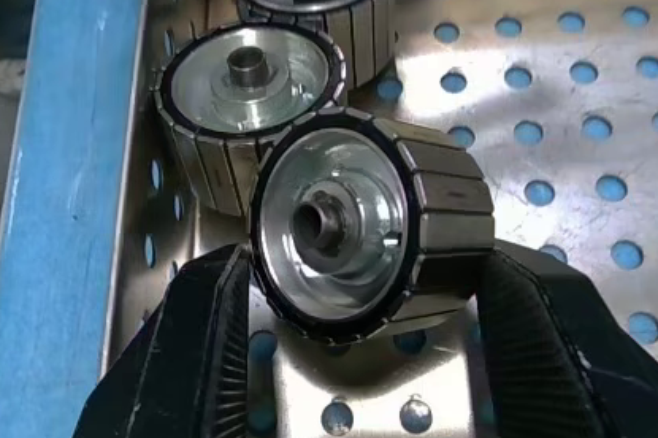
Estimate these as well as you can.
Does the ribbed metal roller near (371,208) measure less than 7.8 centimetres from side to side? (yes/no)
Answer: Yes.
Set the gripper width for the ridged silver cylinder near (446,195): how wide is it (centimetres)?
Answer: 4.0 centimetres.
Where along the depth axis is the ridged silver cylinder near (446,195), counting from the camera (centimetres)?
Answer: 9.7 centimetres.
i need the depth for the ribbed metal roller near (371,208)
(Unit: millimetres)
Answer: 100 millimetres.
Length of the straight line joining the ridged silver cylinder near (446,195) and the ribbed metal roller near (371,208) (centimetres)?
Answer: 1.2 centimetres.
